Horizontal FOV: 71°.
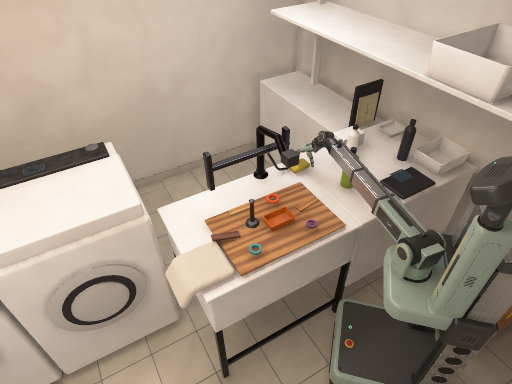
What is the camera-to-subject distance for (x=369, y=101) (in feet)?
8.195

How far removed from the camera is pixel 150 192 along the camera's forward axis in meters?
3.345

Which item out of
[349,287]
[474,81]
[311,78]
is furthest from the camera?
[311,78]

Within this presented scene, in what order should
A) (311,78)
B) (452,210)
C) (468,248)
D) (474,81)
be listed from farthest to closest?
(311,78) → (452,210) → (474,81) → (468,248)

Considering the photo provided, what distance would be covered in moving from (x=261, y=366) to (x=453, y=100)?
200.3 cm

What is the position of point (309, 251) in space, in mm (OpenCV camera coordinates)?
(253, 282, 1689)

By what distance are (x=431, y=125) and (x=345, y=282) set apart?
1.210 m

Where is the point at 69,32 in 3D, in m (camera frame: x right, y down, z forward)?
(-1.261, -1.078, 2.411)

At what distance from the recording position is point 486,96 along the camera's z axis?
4.844 feet

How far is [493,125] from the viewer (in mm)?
2047

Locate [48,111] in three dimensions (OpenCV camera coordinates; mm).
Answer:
(-1528, -593, 2625)

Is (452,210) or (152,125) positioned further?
(152,125)

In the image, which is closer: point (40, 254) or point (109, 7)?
point (40, 254)

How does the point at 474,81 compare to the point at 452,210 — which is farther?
the point at 452,210

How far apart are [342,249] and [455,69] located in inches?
39.10

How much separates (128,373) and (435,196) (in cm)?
209.1

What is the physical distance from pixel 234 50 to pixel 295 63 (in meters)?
0.706

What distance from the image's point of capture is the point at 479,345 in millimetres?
1369

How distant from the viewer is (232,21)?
115.81 inches

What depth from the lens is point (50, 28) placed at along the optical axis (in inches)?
92.33

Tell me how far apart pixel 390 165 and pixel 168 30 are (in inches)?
75.48

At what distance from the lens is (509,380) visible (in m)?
2.052

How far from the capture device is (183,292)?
1.520 m
